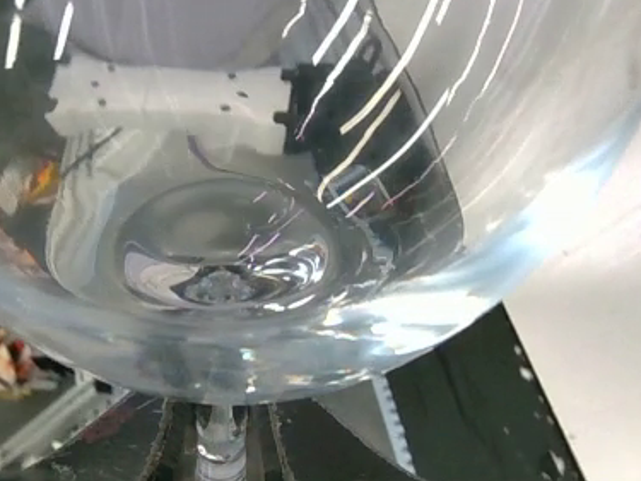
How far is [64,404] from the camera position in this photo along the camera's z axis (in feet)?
2.804

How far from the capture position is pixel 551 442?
472mm

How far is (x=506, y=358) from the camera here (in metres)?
0.510

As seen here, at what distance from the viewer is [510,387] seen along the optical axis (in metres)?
0.501

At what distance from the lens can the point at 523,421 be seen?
487mm

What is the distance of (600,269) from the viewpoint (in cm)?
48.8

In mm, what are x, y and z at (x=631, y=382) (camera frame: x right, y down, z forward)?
(199, 92, 453)

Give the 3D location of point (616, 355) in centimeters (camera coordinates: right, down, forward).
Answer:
(19.4, 7.6, 46.4)

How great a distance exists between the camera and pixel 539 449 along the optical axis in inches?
18.69

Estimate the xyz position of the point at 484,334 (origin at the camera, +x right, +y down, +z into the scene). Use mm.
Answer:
(124, 72, 528)

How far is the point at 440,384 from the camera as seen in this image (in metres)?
0.537

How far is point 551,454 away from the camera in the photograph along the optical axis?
1.541 ft
